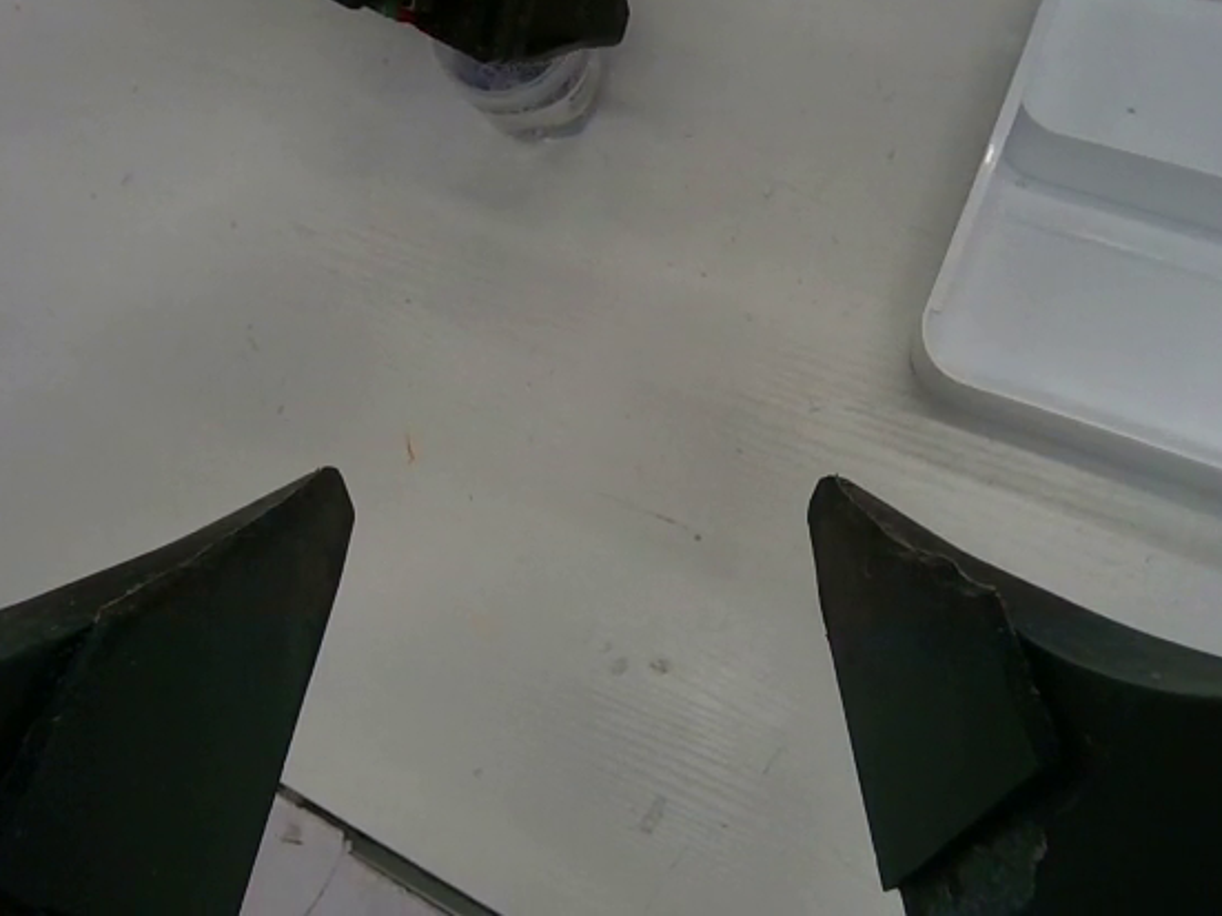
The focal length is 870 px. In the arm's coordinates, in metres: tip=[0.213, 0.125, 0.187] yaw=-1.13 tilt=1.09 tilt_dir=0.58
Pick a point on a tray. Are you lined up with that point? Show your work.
Tray: at (1147, 273)
Spot straight below the gripper: (719, 527)
Error right in the image ~ 0.147 m
Error up in the image ~ 0.085 m
Image right, in the arm's axes = (cos(yaw), sin(yaw)) = (cos(-1.13), sin(-1.13)) = (0.427, -0.904)
Image up, in the arm's axes = (-sin(yaw), cos(yaw)) = (0.904, 0.427)
Move = error right * image right + error up * image up = 0.147 * (0.427, -0.904) + 0.085 * (0.904, 0.427) = (0.140, -0.097) m
Target = tip + move = (0.213, 0.125) + (0.140, -0.097) = (0.353, 0.028) m
Length of the move = sqrt(0.140**2 + (-0.097)**2) = 0.170 m
Lined up (within 0.02 m)? 0.170 >= 0.02, so no
